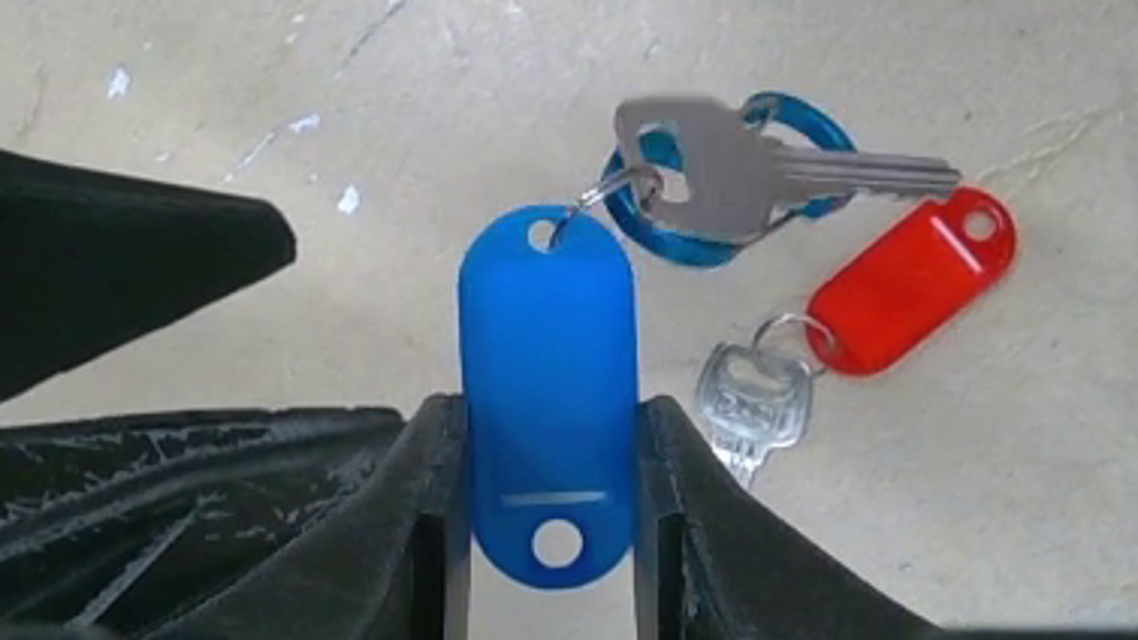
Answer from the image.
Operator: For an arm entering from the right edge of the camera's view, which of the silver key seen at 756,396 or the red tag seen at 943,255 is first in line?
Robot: The red tag
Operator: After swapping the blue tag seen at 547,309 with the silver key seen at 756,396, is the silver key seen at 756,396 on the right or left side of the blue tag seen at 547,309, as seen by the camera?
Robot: Left
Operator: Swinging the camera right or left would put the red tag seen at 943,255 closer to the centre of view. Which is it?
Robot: Right
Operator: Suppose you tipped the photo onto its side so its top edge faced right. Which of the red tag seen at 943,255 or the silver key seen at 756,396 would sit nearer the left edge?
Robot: The silver key
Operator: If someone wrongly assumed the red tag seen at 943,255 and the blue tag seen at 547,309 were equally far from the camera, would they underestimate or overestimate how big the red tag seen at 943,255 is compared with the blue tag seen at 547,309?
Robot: Underestimate
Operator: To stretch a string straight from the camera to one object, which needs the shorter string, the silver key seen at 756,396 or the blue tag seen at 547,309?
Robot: The blue tag
